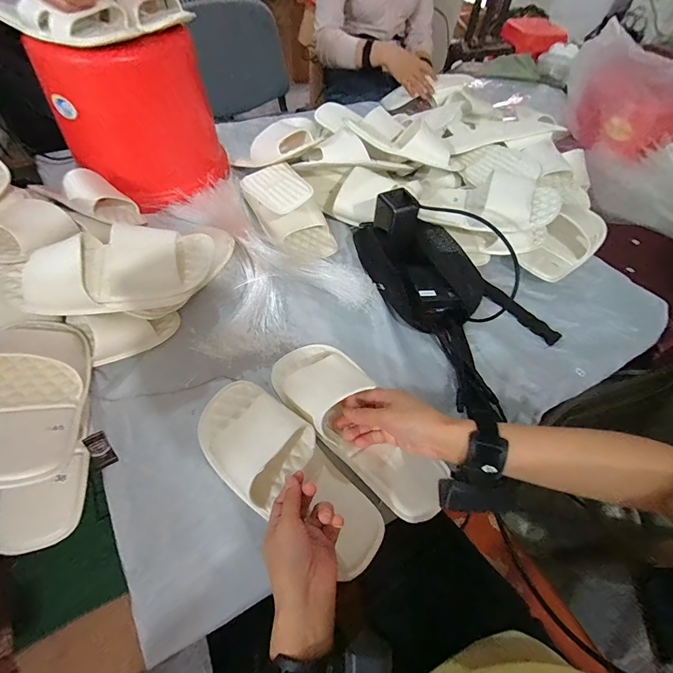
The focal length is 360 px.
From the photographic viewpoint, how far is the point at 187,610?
0.348m

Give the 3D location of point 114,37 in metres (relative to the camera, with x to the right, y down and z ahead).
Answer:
(-0.334, -0.451, 0.544)

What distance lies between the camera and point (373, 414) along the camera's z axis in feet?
1.298

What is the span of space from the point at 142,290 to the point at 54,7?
42.7cm

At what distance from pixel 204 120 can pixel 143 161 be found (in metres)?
0.153

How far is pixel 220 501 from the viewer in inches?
15.98

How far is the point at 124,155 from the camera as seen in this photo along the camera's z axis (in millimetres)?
613

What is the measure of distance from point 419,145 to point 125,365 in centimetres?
61.4

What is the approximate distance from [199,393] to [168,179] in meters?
0.428

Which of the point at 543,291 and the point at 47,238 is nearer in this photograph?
the point at 47,238

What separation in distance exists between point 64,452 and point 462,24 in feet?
8.750

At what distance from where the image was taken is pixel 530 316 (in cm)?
59.4

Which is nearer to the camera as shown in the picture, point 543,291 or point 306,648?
point 306,648

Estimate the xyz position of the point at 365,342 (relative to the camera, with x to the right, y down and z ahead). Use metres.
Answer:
(0.043, 0.009, 0.543)

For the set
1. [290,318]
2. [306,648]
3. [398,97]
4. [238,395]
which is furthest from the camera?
[398,97]

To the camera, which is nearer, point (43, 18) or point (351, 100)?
point (43, 18)

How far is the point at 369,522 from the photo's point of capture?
0.393 meters

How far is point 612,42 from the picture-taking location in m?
0.858

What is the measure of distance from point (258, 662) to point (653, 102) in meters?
1.300

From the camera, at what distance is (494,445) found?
343 millimetres

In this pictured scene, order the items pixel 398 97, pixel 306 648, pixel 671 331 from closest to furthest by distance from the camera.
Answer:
1. pixel 306 648
2. pixel 671 331
3. pixel 398 97

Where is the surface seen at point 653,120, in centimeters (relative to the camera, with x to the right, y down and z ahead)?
(77.2, -52.7, 87.8)

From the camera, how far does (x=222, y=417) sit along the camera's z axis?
44.8 centimetres
